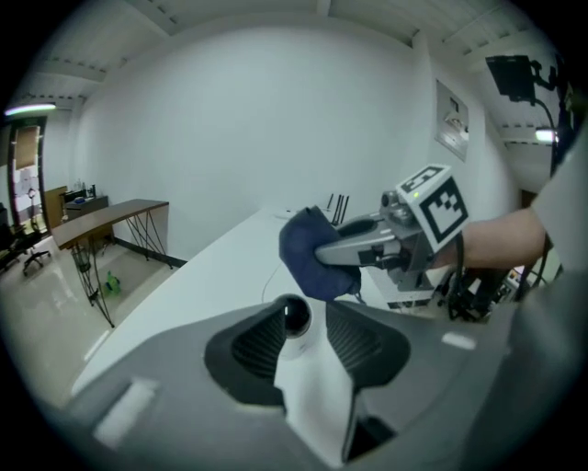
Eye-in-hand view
Point (235, 290) farther than point (400, 205) by?
about 164 mm

Point (341, 288) farther than point (402, 319) by?
about 110 mm

Is point (341, 211) or point (305, 281) the nearer one?
point (305, 281)

how far away is point (203, 122) from the camera in this shot
about 773 mm

How far are point (402, 319) and point (305, 281) from each other?
about 134 mm

